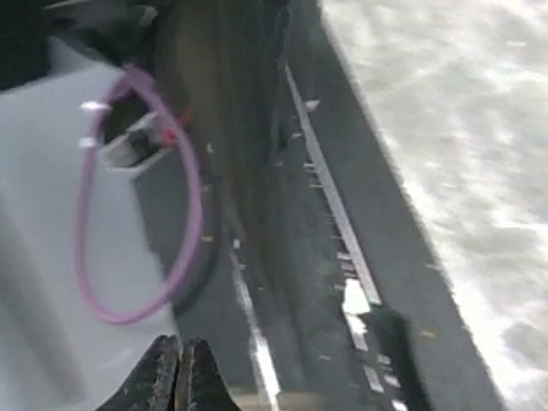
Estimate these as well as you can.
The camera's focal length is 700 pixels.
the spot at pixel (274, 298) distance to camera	39.3 centimeters.
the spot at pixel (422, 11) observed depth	41.4 centimeters.
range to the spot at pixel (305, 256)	39.4 centimeters.
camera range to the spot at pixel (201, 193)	44.8 centimeters.
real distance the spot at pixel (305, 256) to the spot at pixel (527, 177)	12.2 centimeters.
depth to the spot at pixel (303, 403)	35.9 centimeters.
